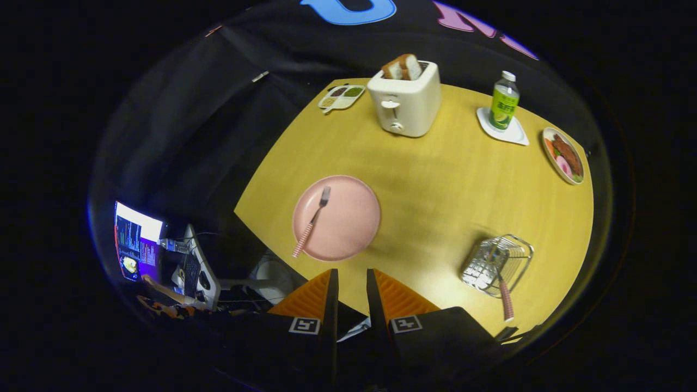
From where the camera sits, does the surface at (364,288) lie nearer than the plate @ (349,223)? Yes.
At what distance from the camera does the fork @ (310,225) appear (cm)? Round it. 40
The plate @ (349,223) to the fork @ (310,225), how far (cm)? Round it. 9
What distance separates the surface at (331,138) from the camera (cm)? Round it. 50
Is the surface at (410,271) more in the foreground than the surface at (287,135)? Yes.
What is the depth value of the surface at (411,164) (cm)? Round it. 38
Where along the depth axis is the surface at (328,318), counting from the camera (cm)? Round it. 7
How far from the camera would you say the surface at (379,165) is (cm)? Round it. 41
